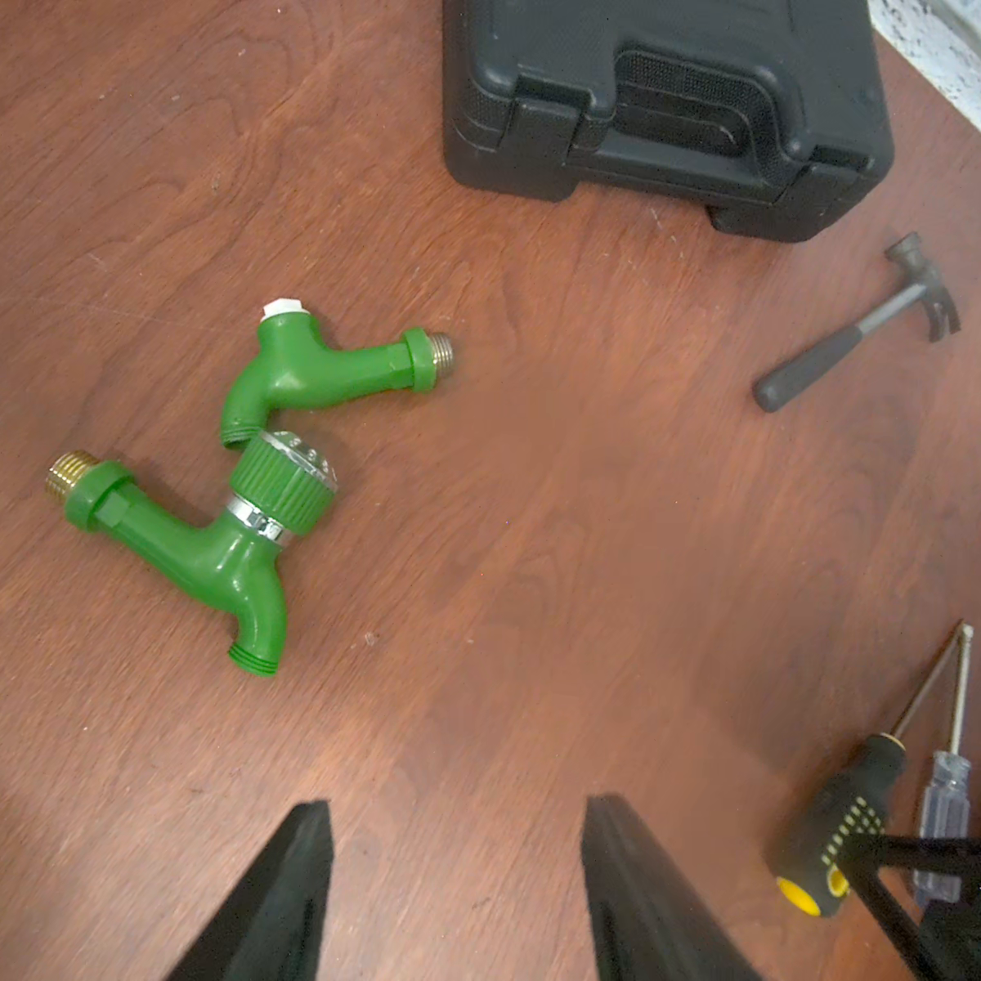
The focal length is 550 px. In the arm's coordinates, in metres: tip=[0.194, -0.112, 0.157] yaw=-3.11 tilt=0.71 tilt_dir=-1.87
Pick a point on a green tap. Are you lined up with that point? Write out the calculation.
Green tap: pixel (297, 376)
Spot straight below the gripper: (373, 687)
Offset right in the picture ~ -0.038 m
Offset up in the picture ~ 0.124 m
Picture right, in the arm's axes = (cos(yaw), sin(yaw)) = (cos(-3.11), sin(-3.11)) = (-1.000, -0.032)
Picture up, in the arm's axes = (-sin(yaw), cos(yaw)) = (0.032, -1.000)
Move = offset right * picture right + offset up * picture up = -0.038 * (-1.000, -0.032) + 0.124 * (0.032, -1.000) = (0.042, -0.123) m
New position = tip + move = (0.194, -0.112) + (0.042, -0.123) = (0.236, -0.235) m
Distance to move = sqrt(0.042**2 + (-0.123)**2) = 0.130 m
Lined up (within 0.02 m)? 0.130 >= 0.02, so no
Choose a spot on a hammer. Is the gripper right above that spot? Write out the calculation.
Hammer: pixel (809, 365)
Spot straight below the gripper: (373, 687)
Offset right in the picture ~ 0.248 m
Offset up in the picture ~ 0.161 m
Picture right, in the arm's axes = (cos(yaw), sin(yaw)) = (cos(-3.11), sin(-3.11)) = (-1.000, -0.032)
Picture up, in the arm's axes = (-sin(yaw), cos(yaw)) = (0.032, -1.000)
Move = offset right * picture right + offset up * picture up = 0.248 * (-1.000, -0.032) + 0.161 * (0.032, -1.000) = (-0.243, -0.169) m
New position = tip + move = (0.194, -0.112) + (-0.243, -0.169) = (-0.049, -0.281) m
Distance to move = sqrt((-0.243)**2 + (-0.169)**2) = 0.296 m
Lined up (within 0.02 m)? 0.296 >= 0.02, so no
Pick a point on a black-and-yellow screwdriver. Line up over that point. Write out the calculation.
Black-and-yellow screwdriver: pixel (847, 808)
Spot straight below the gripper: (373, 687)
Offset right in the picture ~ 0.223 m
Offset up in the picture ~ -0.057 m
Picture right, in the arm's axes = (cos(yaw), sin(yaw)) = (cos(-3.11), sin(-3.11)) = (-1.000, -0.032)
Picture up, in the arm's axes = (-sin(yaw), cos(yaw)) = (0.032, -1.000)
Move = offset right * picture right + offset up * picture up = 0.223 * (-1.000, -0.032) + (-0.057) * (0.032, -1.000) = (-0.225, 0.050) m
New position = tip + move = (0.194, -0.112) + (-0.225, 0.050) = (-0.031, -0.062) m
Distance to move = sqrt((-0.225)**2 + 0.050**2) = 0.230 m
Lined up before the move (within 0.02 m)? 0.230 >= 0.02, so no
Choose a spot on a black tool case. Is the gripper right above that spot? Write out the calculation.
Black tool case: pixel (716, 104)
Spot straight below the gripper: (373, 687)
Offset right in the picture ~ 0.167 m
Offset up in the picture ~ 0.275 m
Picture right, in the arm's axes = (cos(yaw), sin(yaw)) = (cos(-3.11), sin(-3.11)) = (-1.000, -0.032)
Picture up, in the arm's axes = (-sin(yaw), cos(yaw)) = (0.032, -1.000)
Move = offset right * picture right + offset up * picture up = 0.167 * (-1.000, -0.032) + 0.275 * (0.032, -1.000) = (-0.158, -0.280) m
New position = tip + move = (0.194, -0.112) + (-0.158, -0.280) = (0.036, -0.392) m
Distance to move = sqrt((-0.158)**2 + (-0.280)**2) = 0.322 m
Lined up (within 0.02 m)? 0.322 >= 0.02, so no
